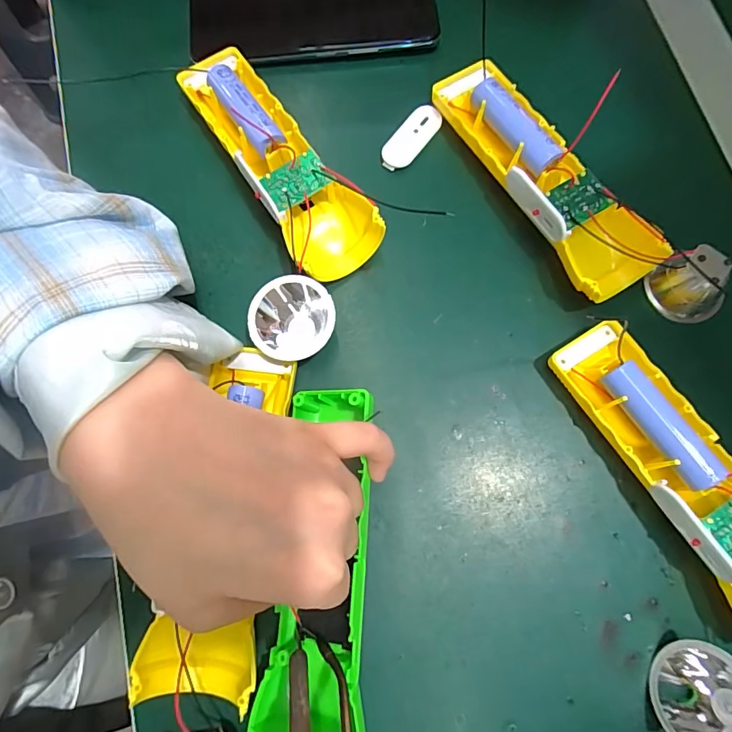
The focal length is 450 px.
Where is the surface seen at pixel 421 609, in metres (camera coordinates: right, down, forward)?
(0.027, 0.120, 0.222)

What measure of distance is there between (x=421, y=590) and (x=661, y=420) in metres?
0.143

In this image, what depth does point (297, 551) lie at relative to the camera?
145 millimetres

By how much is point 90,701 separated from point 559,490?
39.8cm

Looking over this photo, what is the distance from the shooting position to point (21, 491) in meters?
0.238

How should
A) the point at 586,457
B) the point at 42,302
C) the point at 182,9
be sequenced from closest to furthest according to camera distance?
the point at 42,302 < the point at 586,457 < the point at 182,9

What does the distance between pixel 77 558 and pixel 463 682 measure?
0.288 metres

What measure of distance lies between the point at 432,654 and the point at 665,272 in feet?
0.793

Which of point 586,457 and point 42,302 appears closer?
point 42,302

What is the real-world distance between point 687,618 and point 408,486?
0.491ft

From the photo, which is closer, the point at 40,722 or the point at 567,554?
the point at 567,554

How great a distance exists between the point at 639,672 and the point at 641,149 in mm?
297

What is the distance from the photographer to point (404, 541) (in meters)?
0.228

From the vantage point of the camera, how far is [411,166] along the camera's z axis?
27.8 cm

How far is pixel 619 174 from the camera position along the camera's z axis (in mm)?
282

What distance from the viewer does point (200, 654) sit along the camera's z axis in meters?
0.213

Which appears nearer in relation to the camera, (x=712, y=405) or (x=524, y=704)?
(x=524, y=704)

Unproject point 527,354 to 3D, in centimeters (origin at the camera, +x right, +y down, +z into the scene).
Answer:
(9.1, -0.7, 25.2)

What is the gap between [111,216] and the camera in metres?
0.207

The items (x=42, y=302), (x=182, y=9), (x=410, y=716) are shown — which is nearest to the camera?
(x=42, y=302)

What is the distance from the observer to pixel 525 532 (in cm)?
23.0

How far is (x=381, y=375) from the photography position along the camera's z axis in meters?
0.250

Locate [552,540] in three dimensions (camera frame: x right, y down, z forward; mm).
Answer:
(95, 89, 229)
